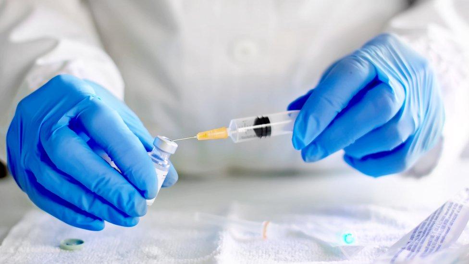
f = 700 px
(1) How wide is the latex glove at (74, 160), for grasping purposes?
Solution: 9.8 cm.
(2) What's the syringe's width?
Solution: 1.4 cm.
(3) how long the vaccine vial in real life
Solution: 4.2 cm.
